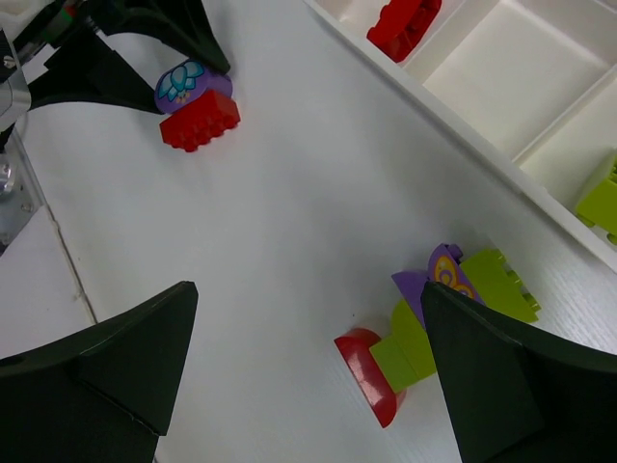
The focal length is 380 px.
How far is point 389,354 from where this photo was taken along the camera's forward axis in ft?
0.782

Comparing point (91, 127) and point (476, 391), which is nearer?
point (476, 391)

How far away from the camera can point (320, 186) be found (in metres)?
0.296

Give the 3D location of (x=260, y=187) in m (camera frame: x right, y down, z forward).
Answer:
(-0.046, -0.041, 0.319)

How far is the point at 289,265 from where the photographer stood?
1.002ft

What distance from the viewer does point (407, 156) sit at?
0.268 metres

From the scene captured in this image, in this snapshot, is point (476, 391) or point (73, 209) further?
point (73, 209)

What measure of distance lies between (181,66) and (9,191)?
0.307 m

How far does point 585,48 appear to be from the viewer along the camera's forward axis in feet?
0.727

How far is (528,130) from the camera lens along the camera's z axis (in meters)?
0.233

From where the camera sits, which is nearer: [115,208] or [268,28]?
[268,28]

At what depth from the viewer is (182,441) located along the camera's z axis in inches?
13.64

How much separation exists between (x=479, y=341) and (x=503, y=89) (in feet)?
0.661

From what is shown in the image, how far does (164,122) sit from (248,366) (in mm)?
222

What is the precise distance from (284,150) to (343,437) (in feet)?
0.744

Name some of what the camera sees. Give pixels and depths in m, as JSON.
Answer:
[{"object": "tray", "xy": [545, 148], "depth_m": 0.229}]

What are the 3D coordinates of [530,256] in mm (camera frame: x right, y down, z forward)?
(134, 12, 234)

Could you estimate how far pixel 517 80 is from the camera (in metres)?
0.237
